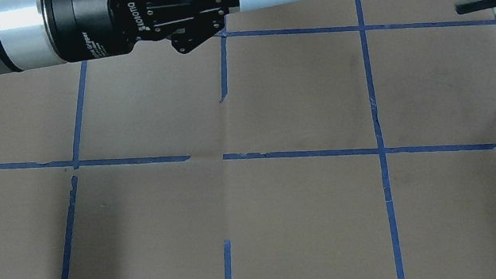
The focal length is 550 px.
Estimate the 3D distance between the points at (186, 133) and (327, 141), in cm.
22.7
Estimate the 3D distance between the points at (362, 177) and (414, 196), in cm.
8.2
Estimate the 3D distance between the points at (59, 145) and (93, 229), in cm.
15.8
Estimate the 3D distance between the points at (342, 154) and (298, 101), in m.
0.117
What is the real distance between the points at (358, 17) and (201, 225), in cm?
47.2
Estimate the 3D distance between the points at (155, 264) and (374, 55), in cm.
50.8
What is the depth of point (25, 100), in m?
0.949
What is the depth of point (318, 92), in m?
0.922
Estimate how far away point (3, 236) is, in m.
0.850
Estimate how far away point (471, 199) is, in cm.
83.4
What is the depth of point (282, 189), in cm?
86.1
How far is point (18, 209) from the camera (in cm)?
86.6
